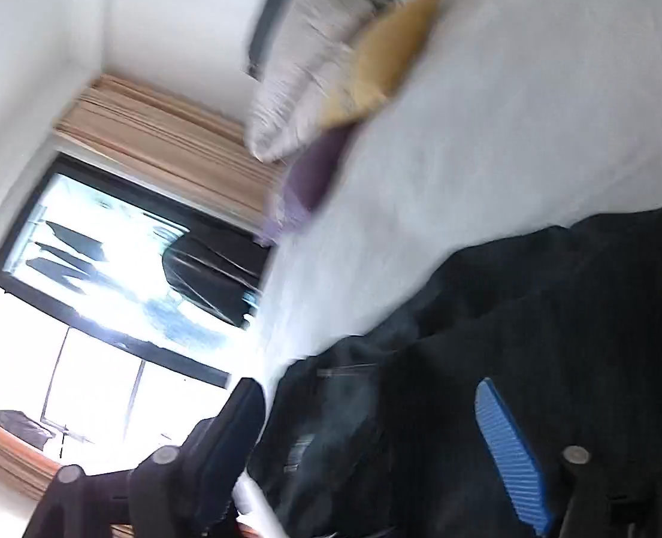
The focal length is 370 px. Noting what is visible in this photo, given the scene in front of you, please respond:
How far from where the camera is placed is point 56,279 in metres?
2.569

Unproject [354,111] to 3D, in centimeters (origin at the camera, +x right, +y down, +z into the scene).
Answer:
(5.3, -39.9, 86.4)

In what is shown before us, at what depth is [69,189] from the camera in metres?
2.496

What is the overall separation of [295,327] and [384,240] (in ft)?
0.927

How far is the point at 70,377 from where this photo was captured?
9.415 feet

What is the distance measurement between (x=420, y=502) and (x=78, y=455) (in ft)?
12.910

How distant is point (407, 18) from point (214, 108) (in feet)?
7.777

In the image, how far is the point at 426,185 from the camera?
1.203 feet

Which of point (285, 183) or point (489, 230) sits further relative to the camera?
point (285, 183)

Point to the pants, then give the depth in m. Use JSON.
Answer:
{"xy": [638, 318], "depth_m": 0.105}

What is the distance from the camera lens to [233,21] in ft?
6.522

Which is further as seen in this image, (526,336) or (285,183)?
(285,183)

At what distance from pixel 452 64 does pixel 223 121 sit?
2.571m

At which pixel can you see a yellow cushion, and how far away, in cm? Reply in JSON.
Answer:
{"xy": [393, 54], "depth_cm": 71.0}

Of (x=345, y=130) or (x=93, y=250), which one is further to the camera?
(x=93, y=250)

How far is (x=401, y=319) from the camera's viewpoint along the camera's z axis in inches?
11.17

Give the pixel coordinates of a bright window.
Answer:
(99,288)

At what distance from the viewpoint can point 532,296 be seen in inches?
6.35

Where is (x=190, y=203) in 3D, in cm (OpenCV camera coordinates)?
(-99.9, -46.2, 243.5)

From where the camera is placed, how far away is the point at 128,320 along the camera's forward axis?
7.868ft
